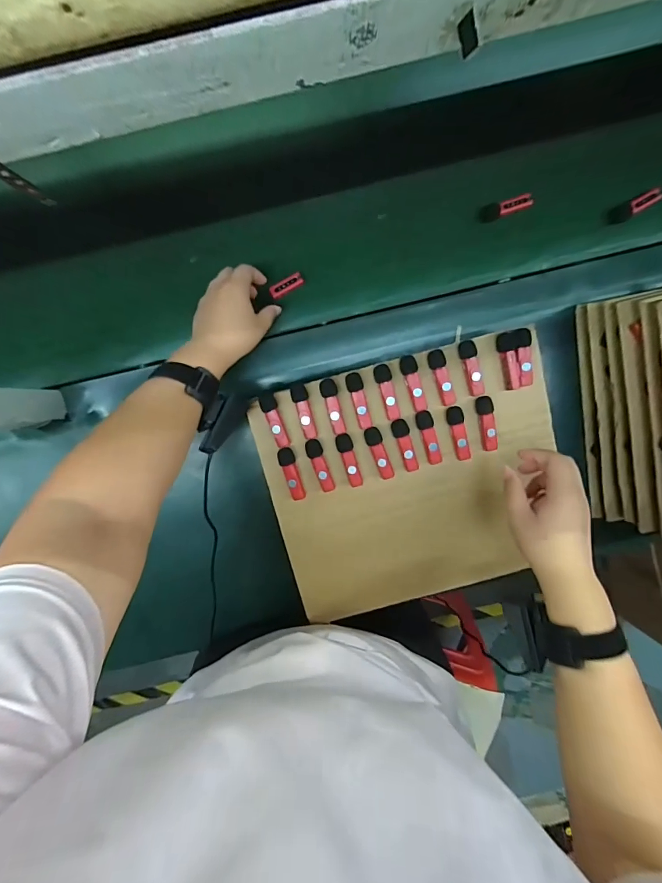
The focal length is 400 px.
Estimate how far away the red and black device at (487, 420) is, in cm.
47.7
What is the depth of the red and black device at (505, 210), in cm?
51.7
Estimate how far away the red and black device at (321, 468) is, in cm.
47.9
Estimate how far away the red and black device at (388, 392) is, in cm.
46.9
